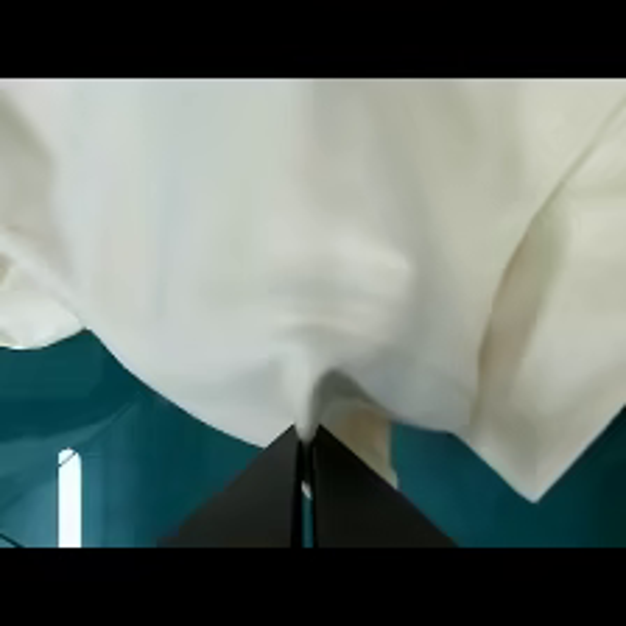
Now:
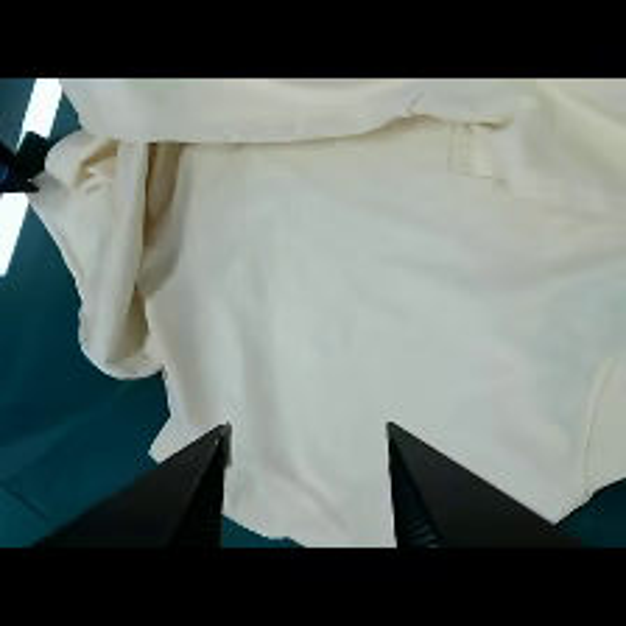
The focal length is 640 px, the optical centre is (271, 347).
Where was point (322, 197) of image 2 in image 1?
out of view
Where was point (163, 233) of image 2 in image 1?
out of view
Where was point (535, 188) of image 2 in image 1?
out of view
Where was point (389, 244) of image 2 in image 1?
out of view
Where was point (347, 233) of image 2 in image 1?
out of view
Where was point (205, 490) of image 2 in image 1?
on the gripper
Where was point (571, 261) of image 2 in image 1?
out of view
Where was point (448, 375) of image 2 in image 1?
out of view
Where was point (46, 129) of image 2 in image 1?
out of view
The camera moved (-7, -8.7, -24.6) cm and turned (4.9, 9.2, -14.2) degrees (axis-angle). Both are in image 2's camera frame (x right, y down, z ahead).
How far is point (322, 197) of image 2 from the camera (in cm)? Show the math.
Same point in image 1: out of view, so can't triangulate
Depth by eye ≈ 48.9 cm
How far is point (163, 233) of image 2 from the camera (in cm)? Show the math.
Same point in image 1: out of view, so can't triangulate
Depth by eye ≈ 55.4 cm
